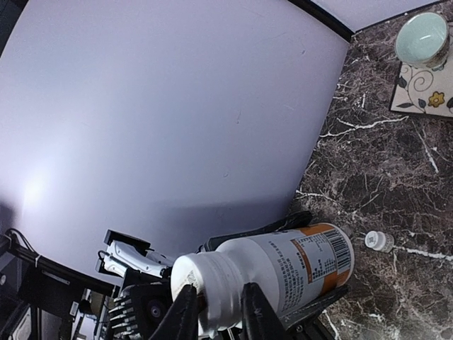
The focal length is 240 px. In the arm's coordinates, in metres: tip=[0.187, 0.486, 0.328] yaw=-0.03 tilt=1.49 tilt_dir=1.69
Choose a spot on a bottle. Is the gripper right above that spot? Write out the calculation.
Bottle: pixel (298, 265)
Spot straight below the gripper: (285, 303)
Offset right in the image ≈ 0.008 m
Offset up in the image ≈ 0.019 m
Image right, in the arm's axes = (cos(yaw), sin(yaw)) = (cos(-0.03), sin(-0.03)) = (1.000, -0.030)
Image up, in the arm's axes = (-sin(yaw), cos(yaw)) = (0.030, 1.000)
Move = offset right * image right + offset up * image up = 0.008 * (1.000, -0.030) + 0.019 * (0.030, 1.000) = (0.009, 0.019) m
New position = tip + move = (0.187, 0.486) + (0.009, 0.019) = (0.196, 0.505) m
Distance to move = sqrt(0.009^2 + 0.019^2) = 0.021 m
Lined up (within 0.02 m)? 0.021 >= 0.02, so no
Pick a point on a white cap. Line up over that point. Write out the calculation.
White cap: pixel (375, 239)
Spot straight below the gripper: (285, 303)
Offset right in the image ≈ -0.039 m, after correcting for the viewing angle (in raw pixels, the point is right of the landing spot)
Offset up in the image ≈ 0.137 m
Image right, in the arm's axes = (cos(yaw), sin(yaw)) = (cos(-0.03), sin(-0.03)) = (1.000, -0.030)
Image up, in the arm's axes = (-sin(yaw), cos(yaw)) = (0.030, 1.000)
Move = offset right * image right + offset up * image up = -0.039 * (1.000, -0.030) + 0.137 * (0.030, 1.000) = (-0.035, 0.138) m
New position = tip + move = (0.187, 0.486) + (-0.035, 0.138) = (0.152, 0.624) m
Distance to move = sqrt((-0.035)^2 + 0.138^2) = 0.142 m
Lined up to begin with (within 0.02 m)? 0.142 >= 0.02, so no
